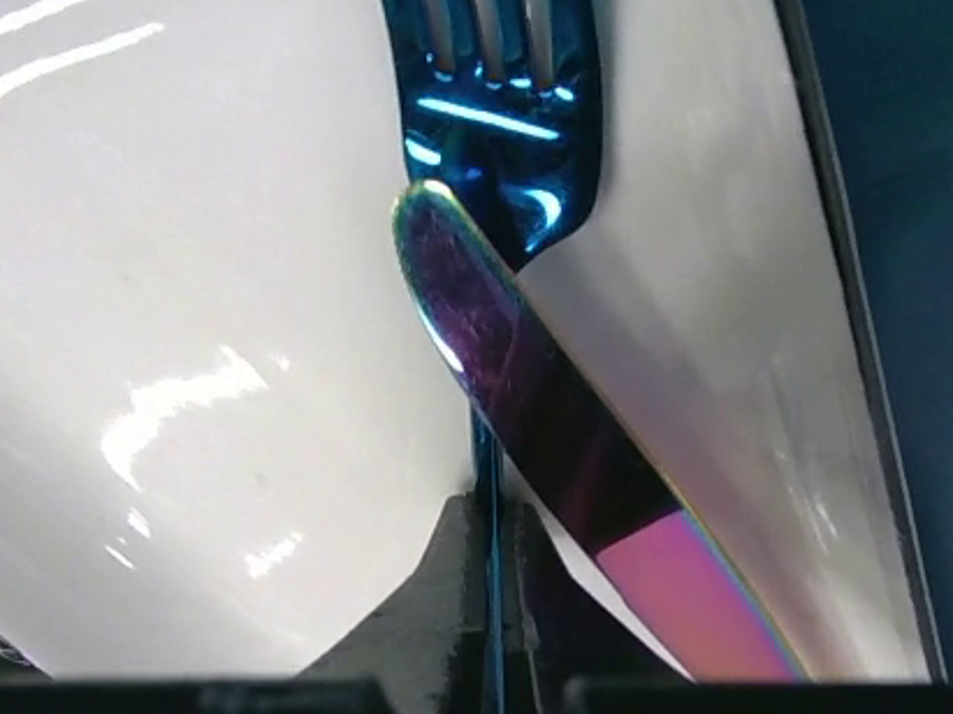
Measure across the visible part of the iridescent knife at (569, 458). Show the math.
True span ≈ 1.4 cm
Opposite edges: (532, 486), (618, 422)
Span in the image = sqrt((618 - 532)^2 + (486 - 422)^2) = 107 px
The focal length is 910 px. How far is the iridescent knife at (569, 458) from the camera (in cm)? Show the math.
Depth = focal length * true span / span in the image = 910 * 1.4 / 107 = 11.9 cm
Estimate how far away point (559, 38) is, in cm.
9.9
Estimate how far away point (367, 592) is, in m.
0.16
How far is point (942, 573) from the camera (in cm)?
15.8
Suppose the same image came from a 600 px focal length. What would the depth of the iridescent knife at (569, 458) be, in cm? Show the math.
Depth = focal length * true span / span in the image = 600 * 1.4 / 107 = 7.9 cm
